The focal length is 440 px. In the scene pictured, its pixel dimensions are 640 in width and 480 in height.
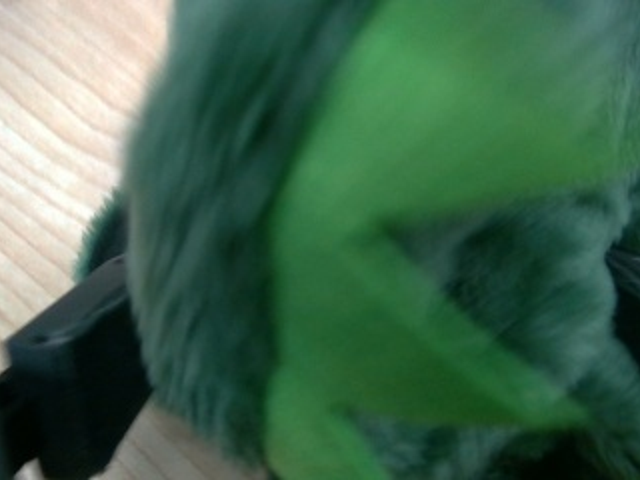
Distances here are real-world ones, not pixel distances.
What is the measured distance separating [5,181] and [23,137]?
0.017 meters

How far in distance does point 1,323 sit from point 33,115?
0.071 metres

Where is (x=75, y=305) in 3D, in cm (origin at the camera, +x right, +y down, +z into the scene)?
(-3.7, 1.0, 6.6)

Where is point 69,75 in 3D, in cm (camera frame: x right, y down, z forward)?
(-8.7, -5.7, 15.4)

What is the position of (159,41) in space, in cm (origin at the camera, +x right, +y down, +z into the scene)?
(-6.0, -7.4, 16.4)

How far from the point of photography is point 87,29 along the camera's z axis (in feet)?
0.543

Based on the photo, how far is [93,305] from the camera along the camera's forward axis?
2.61 inches

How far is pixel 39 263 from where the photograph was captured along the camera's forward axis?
120mm

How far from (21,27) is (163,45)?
5.3 centimetres

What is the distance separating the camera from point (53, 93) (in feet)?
0.491

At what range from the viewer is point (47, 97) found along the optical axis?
0.488 ft

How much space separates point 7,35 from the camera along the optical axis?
16.2 cm

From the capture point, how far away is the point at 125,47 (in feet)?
0.530

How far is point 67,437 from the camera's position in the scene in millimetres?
62

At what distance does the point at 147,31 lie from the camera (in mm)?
166
